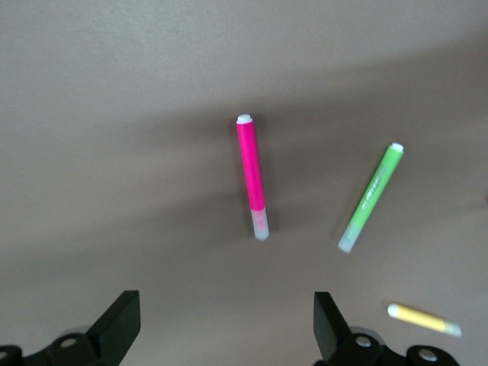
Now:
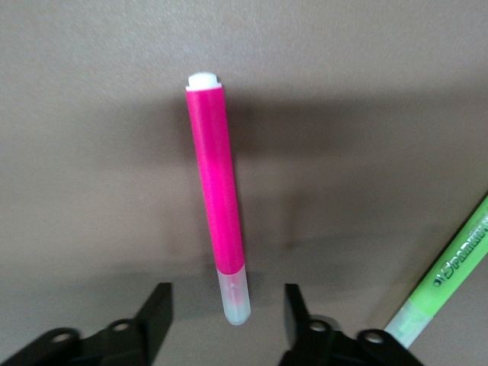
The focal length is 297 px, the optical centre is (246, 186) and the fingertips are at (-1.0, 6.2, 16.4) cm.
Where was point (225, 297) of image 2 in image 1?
[255, 224]
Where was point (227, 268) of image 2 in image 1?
[257, 206]
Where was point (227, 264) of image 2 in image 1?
[257, 204]
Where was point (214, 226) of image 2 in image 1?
[250, 184]
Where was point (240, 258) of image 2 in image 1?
[262, 201]
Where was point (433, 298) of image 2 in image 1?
[362, 216]
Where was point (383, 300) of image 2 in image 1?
[338, 221]
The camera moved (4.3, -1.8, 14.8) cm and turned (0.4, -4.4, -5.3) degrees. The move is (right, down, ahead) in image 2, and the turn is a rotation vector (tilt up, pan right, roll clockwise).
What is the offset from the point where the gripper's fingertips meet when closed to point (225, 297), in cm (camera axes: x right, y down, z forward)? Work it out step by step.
Match in image 1: (255, 224)
Lens distortion: small
Corrected for the turn = (255, 224) rotated by (-0.4, 4.4, 5.3) degrees = (274, 228)
Parallax in y = 228 - 297 = -69 px
Pixels from centre = 228 - 186 = 42 px
Depth = (focal length * move down - pixels from centre * move ahead) / parallax = (297 * (-1.8) - 42 * 14.8) / (-69) = (-534.6 - 621.6) / (-69) = -1156.2 / (-69) = 16.8 cm
Right of the camera = (x - centre x) * depth / focal length = (225 - 246) * 16.8 / 297 = -1.2 cm
Down from the camera = (y - centre y) * depth / focal length = (297 - 186) * 16.8 / 297 = 6.3 cm
From the fingertips = (right, down, depth) - fingertips = (-1.2, 6.3, 16.8) - (-1.0, 6.2, 16.4) = (-0.2, 0.1, 0.4) cm
Between the fingers? yes
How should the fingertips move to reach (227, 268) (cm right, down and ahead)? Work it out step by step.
Match in image 1: (257, 206)
Lens distortion: small
Corrected for the turn = (257, 206) rotated by (-0.4, 4.4, 5.3) degrees = (278, 210)
Parallax in y = 210 - 268 = -58 px
Pixels from centre = 210 - 186 = 24 px
Depth = (focal length * move down - pixels from centre * move ahead) / parallax = (297 * (-1.8) - 24 * 14.8) / (-58) = (-534.6 - 355.2) / (-58) = -889.8 / (-58) = 15.3 cm
Right of the camera = (x - centre x) * depth / focal length = (227 - 246) * 15.3 / 297 = -1.0 cm
Down from the camera = (y - centre y) * depth / focal length = (268 - 186) * 15.3 / 297 = 4.2 cm
From the fingertips = (right, down, depth) - fingertips = (-1.0, 4.2, 15.3) - (-1.0, 6.2, 16.4) = (0.0, -2.0, -1.1) cm
Between the fingers? no
